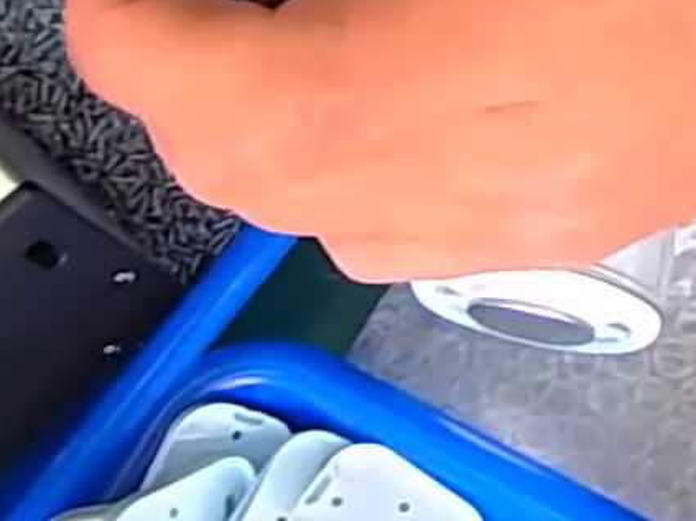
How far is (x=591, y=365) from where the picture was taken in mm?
259

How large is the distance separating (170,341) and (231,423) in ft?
0.076

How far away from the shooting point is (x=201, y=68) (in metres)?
0.125

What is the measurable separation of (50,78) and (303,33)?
19.8 cm

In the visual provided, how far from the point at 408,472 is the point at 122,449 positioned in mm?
63

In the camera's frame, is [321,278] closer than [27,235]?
No

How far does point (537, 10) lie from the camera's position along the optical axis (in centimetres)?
12.5

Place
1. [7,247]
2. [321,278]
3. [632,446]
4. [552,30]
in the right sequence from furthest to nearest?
[321,278] > [632,446] > [7,247] > [552,30]

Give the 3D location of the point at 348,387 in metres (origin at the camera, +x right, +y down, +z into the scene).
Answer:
(0.001, 0.029, 0.252)

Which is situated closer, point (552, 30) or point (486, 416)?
point (552, 30)

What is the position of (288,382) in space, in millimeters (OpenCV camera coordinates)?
(-12, 28, 253)

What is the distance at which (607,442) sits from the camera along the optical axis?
0.251m

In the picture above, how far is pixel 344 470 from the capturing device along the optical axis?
0.790 ft

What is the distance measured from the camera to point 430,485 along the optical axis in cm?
24.1

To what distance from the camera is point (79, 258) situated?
23.5cm

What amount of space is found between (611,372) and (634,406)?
11 millimetres

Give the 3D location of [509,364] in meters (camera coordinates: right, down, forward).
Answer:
(0.041, 0.026, 0.264)

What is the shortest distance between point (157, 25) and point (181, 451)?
0.462 feet

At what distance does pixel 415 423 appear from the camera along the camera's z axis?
0.250m

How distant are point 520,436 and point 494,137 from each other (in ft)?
0.437

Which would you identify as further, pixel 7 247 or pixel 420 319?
pixel 420 319

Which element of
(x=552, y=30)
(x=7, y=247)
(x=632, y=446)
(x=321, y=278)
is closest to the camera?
(x=552, y=30)

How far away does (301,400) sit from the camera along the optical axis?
0.253 meters
